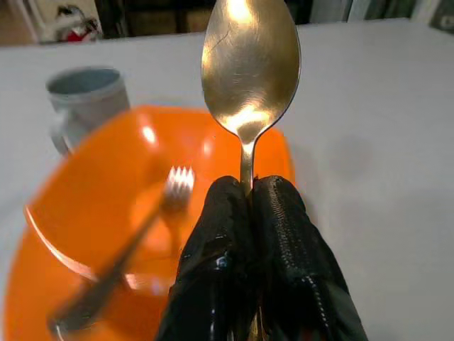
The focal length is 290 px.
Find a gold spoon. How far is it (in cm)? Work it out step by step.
Pixel: (248, 67)
Edge pixels: (204, 98), (293, 98)
Size in the image = 293 - 204 = 89 px
Physical size ≈ 3.8 cm
Depth = focal length × physical size / size in the image = 290 × 3.8 / 89 = 12.4 cm
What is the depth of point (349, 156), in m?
0.336
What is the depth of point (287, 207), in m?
0.075
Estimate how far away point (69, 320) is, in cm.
13.8
